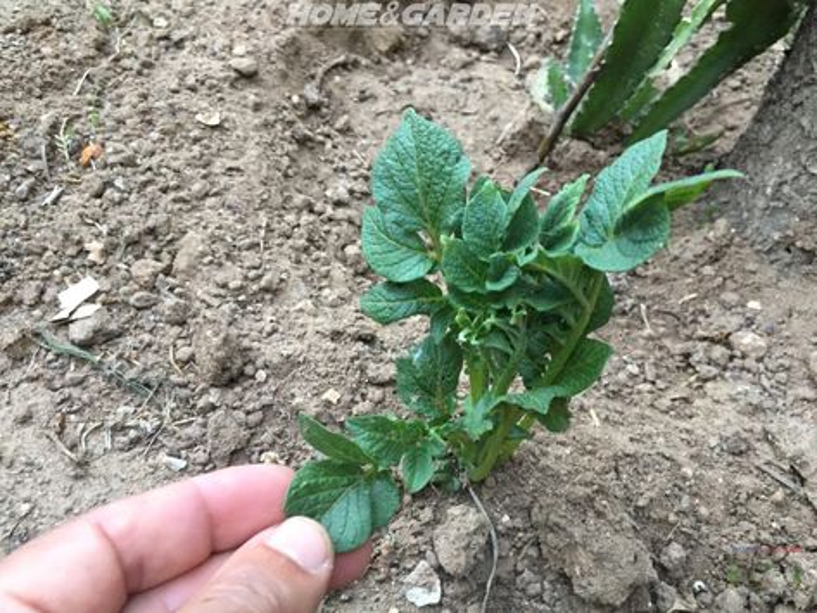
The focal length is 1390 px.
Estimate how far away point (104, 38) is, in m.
0.577
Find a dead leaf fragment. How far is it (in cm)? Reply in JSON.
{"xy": [75, 297], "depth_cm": 49.7}
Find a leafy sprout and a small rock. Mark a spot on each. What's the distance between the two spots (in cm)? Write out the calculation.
Leafy sprout: at (482, 315), depth ≈ 39.2 cm
Small rock: at (460, 539), depth ≈ 43.6 cm
Difference in the image plane ≈ 7.1 cm
Depth difference = 43.6 - 39.2 = 4.4 cm
Distance = √(difference in the image plane² + depth difference²) = √(7.1² + 4.4²) = 8.4 cm
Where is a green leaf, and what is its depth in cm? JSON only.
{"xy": [619, 213], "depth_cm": 36.9}
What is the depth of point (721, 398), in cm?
49.7
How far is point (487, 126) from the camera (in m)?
0.613
